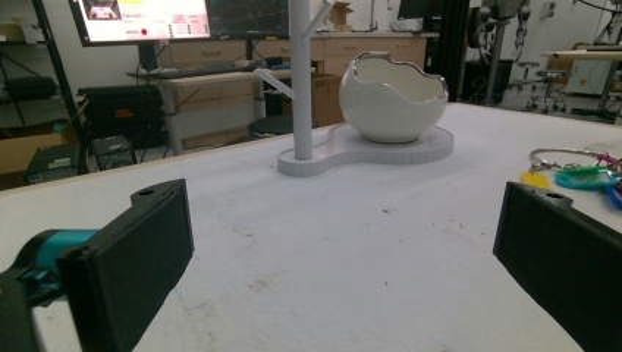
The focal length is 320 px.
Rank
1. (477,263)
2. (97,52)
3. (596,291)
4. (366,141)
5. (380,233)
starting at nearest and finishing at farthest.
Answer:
(596,291)
(477,263)
(380,233)
(366,141)
(97,52)

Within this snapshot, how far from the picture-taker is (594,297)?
6.2 cm

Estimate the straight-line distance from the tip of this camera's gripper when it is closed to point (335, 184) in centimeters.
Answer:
20.8

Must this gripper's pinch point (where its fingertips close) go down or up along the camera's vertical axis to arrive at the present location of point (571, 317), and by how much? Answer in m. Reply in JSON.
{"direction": "down", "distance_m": 0.024}

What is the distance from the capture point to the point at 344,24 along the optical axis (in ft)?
8.65

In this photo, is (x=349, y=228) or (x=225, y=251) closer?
(x=225, y=251)

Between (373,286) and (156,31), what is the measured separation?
1.69 meters

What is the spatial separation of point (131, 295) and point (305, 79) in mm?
292

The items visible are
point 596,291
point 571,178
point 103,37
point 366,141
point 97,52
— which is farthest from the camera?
point 97,52

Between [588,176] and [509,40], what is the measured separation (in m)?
4.19

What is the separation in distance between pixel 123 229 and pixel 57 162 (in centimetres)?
154.4

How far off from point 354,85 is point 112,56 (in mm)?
2825

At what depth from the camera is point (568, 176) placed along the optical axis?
0.31m

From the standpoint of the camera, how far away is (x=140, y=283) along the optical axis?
0.222ft

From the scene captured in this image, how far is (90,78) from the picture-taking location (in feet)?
8.25

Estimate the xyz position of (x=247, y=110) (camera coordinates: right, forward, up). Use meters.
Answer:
(-0.388, 1.975, 0.398)

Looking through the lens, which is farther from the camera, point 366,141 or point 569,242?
point 366,141

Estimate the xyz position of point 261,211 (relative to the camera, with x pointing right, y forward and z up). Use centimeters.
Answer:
(-4.0, 26.6, -3.1)

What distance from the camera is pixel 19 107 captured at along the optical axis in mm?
2414

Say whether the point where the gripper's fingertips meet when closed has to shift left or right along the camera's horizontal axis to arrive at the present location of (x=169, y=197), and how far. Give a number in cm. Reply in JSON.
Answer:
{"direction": "left", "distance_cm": 4.8}

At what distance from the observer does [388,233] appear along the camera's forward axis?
23.3 centimetres

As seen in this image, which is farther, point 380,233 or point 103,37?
point 103,37

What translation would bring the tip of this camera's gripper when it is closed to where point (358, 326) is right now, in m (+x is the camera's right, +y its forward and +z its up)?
(0.013, 0.043, -0.068)

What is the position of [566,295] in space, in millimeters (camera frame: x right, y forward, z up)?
(56, 69, -26)

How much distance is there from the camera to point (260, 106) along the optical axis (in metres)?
1.97

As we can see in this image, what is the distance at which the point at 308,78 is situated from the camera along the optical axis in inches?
13.02

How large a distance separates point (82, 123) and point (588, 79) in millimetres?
4835
